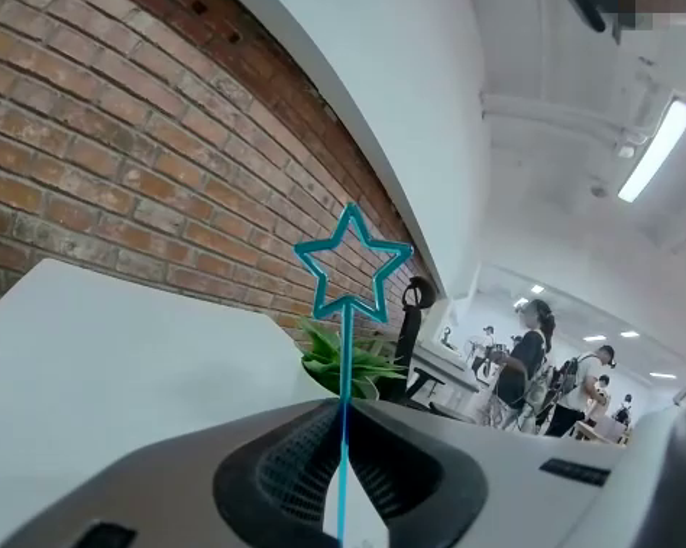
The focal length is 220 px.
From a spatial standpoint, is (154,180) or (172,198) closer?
(154,180)

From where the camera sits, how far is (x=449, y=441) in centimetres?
6.2

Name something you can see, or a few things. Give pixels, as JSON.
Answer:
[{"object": "star stick", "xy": [345, 350]}]

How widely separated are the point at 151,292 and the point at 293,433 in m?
0.525

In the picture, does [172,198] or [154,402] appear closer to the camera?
[154,402]

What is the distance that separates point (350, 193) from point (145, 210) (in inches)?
27.87

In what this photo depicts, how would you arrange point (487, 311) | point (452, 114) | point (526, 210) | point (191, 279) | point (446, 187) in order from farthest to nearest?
point (487, 311) → point (526, 210) → point (446, 187) → point (452, 114) → point (191, 279)

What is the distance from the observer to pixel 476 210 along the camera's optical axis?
2342 millimetres

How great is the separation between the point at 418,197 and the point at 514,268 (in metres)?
2.440

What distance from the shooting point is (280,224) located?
0.675 metres

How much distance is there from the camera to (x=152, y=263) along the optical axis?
0.422 metres

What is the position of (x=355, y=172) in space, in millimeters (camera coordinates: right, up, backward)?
(50, 413, -851)

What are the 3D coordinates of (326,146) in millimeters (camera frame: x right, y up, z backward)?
(-56, 441, -701)

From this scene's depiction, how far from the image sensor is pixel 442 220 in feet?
4.738

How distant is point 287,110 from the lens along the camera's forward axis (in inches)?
21.64

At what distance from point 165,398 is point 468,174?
2120 mm

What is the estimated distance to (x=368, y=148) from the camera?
738mm

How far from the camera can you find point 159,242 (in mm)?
423
